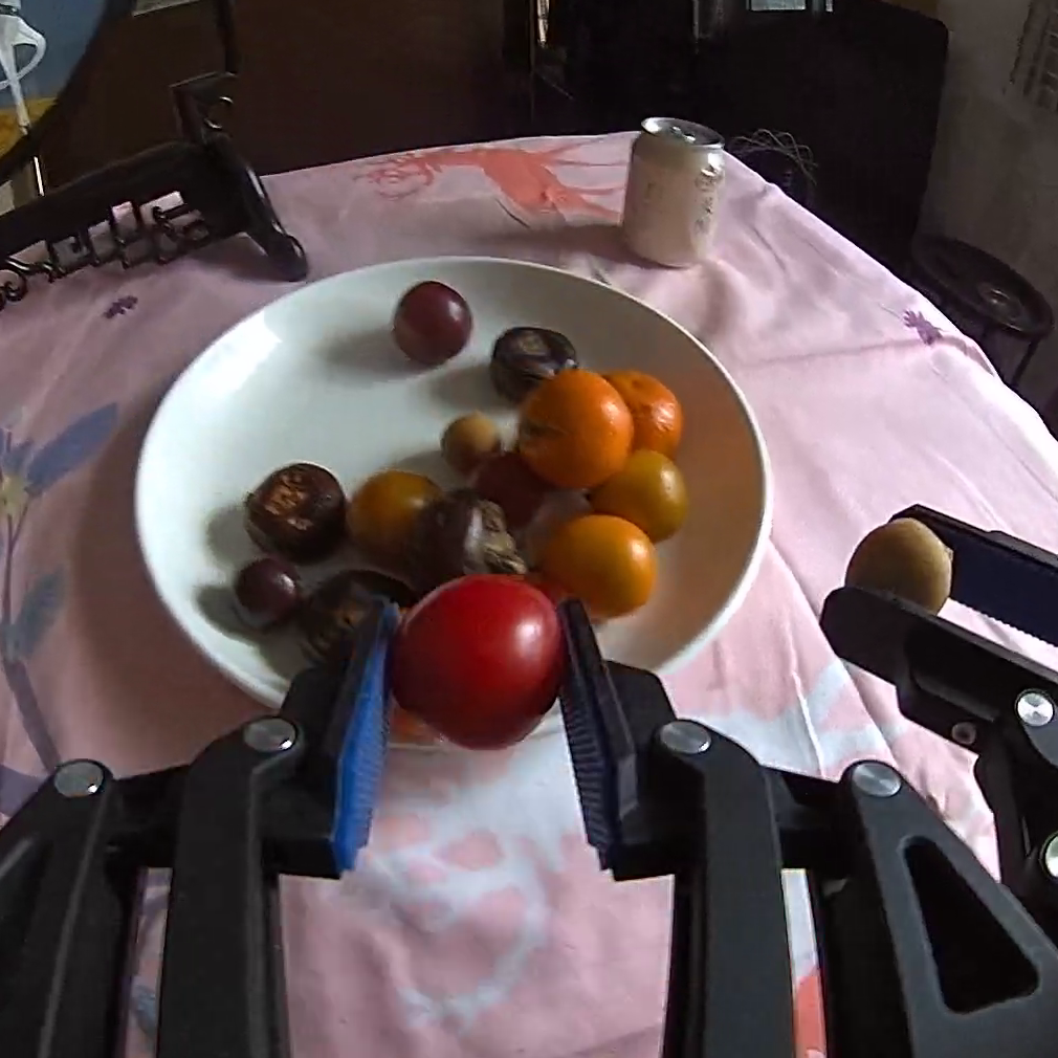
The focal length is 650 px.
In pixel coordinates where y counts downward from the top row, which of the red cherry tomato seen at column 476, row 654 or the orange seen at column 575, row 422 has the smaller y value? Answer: The orange
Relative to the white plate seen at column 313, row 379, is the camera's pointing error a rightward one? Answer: Yes
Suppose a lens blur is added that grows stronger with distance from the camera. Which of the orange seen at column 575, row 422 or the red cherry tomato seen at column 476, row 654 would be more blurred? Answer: The orange
